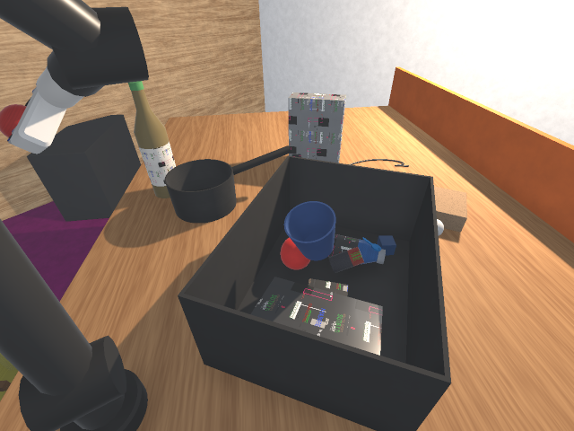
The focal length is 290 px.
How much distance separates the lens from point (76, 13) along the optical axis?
264mm

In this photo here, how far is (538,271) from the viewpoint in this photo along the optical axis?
590 mm

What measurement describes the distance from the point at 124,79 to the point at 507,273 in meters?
0.734

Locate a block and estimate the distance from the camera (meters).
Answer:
(387,244), 0.612 meters

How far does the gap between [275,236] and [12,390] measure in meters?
0.491

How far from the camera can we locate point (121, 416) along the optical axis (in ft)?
1.202

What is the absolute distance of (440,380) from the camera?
269mm

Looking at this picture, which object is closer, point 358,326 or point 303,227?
point 358,326

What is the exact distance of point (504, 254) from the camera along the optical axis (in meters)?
0.630

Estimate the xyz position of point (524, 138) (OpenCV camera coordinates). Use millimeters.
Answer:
(617, -199, 754)

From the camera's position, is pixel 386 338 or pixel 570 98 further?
pixel 570 98

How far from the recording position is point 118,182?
7.677 ft

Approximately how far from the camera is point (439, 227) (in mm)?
651

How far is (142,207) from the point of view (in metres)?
0.789

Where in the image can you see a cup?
[310, 228]

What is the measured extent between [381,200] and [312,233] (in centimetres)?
17.9

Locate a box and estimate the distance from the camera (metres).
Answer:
(316, 125), 0.892 metres

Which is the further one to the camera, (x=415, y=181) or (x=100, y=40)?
(x=415, y=181)

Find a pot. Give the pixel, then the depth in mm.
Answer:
[206, 178], 838 mm

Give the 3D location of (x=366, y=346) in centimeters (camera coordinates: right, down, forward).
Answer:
(11.1, 18.3, 40.6)

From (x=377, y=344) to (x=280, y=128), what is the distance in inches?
39.76
